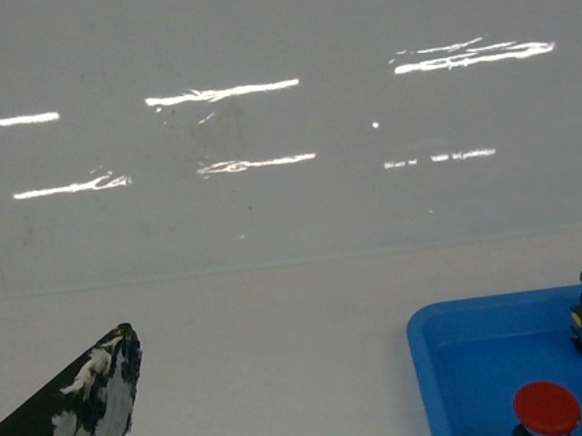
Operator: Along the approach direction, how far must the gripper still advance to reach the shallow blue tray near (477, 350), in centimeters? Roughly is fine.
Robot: That'd be 27 cm.
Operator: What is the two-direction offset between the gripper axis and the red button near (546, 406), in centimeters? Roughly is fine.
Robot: Aligning the claw with the red button near (546, 406) in the gripper frame takes 13 cm to the right and 20 cm down.
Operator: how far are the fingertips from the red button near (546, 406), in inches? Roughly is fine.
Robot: 11 in away.
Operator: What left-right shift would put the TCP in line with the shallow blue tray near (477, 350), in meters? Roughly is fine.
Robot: For the shallow blue tray near (477, 350): 0.13 m to the right.
